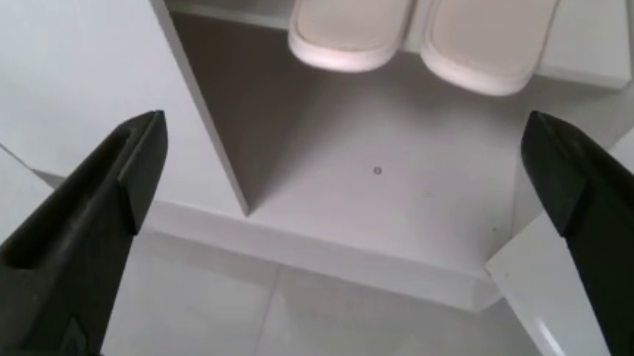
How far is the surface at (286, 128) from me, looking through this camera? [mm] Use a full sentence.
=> The distance from the camera to the surface at (286, 128) is 557 mm.
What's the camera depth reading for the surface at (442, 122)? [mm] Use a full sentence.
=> The camera sees the surface at (442, 122) at a depth of 545 mm.
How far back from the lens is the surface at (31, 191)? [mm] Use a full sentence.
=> The surface at (31, 191) appears at a camera distance of 710 mm.
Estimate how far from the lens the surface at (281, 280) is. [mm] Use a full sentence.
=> From the viewpoint of this photo, the surface at (281, 280) is 650 mm away.
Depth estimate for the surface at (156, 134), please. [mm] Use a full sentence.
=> The z-distance from the camera to the surface at (156, 134) is 122 mm.
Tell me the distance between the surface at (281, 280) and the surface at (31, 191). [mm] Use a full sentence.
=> The 3D distance between the surface at (281, 280) and the surface at (31, 191) comes to 399 mm.
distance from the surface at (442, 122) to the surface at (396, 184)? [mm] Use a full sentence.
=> The distance from the surface at (442, 122) to the surface at (396, 184) is 93 mm.
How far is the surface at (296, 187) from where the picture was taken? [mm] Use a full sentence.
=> The distance from the camera to the surface at (296, 187) comes out to 529 mm.
